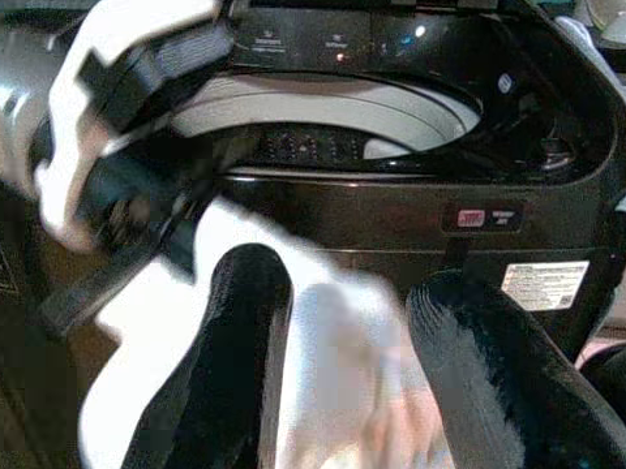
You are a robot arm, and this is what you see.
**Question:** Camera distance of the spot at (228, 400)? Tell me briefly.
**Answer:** The spot at (228, 400) lies at roughly 6.2 cm from the camera.

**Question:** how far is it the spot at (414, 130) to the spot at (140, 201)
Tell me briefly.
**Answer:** From the spot at (414, 130) to the spot at (140, 201) it is 55.5 cm.

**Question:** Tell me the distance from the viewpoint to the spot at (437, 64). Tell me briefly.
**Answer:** Along the camera's viewing axis, the spot at (437, 64) is 65.6 cm out.

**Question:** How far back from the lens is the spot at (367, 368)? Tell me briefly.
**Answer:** Relative to the camera, the spot at (367, 368) sits at a depth of 14.3 cm.

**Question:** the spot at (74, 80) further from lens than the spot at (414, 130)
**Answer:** no

